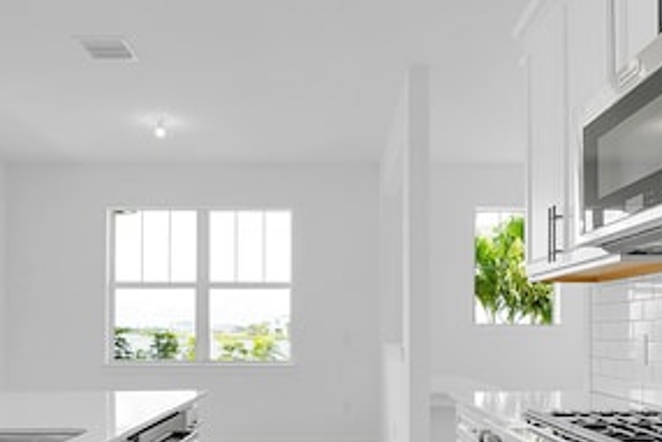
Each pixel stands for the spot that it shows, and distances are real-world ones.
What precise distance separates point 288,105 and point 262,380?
2.81 metres

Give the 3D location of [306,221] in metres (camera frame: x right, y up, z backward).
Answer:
(-0.23, -0.02, -7.48)

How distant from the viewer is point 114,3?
13.1 ft

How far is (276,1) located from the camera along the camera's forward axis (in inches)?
156

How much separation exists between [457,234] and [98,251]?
3.45 metres

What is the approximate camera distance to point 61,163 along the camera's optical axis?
759 cm

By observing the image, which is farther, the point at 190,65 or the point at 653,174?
the point at 190,65

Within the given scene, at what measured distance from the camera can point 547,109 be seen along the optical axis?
2.99 m

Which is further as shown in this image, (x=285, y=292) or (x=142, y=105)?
(x=285, y=292)

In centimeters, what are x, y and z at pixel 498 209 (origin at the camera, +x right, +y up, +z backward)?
(165, 10, -778)

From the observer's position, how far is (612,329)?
3073 millimetres

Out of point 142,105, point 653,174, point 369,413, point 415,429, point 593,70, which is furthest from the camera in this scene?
point 369,413

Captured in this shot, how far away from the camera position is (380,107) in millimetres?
5733

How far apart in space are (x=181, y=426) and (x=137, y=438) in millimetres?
512

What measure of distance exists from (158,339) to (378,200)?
2.48 m

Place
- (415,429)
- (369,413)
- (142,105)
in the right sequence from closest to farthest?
(415,429), (142,105), (369,413)

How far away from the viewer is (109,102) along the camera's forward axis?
567 centimetres

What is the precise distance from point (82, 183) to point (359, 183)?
104 inches

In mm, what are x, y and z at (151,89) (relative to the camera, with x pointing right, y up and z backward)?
(-1174, 845, -5342)

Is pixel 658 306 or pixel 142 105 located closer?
pixel 658 306

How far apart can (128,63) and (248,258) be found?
3.01 m

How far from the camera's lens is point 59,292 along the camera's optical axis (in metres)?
7.47

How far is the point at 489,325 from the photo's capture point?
7593 millimetres
